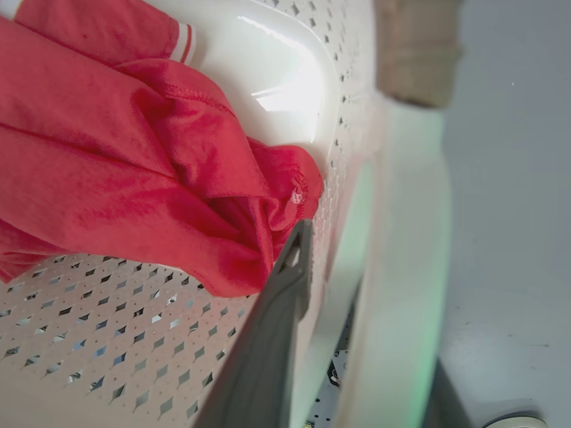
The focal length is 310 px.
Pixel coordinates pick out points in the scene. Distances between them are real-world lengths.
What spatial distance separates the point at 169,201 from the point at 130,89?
6.2 cm

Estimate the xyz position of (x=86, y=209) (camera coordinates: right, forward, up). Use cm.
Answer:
(-10.2, 17.0, 0.2)

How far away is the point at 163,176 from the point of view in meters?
0.18

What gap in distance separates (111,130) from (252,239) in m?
0.10

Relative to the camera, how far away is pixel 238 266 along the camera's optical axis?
0.19 metres

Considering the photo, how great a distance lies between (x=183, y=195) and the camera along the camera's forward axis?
0.18 m

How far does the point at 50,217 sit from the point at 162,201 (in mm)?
53

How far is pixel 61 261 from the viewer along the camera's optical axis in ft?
0.69

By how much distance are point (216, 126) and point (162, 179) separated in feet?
0.14

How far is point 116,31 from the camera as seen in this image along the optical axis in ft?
0.60

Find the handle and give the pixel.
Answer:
(409, 238)

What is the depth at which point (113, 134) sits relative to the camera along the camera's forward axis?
171 millimetres

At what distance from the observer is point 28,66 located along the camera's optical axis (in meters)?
0.16

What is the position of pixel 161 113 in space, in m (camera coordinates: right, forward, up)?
(-0.071, 0.184, 0.058)

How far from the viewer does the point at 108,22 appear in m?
0.18
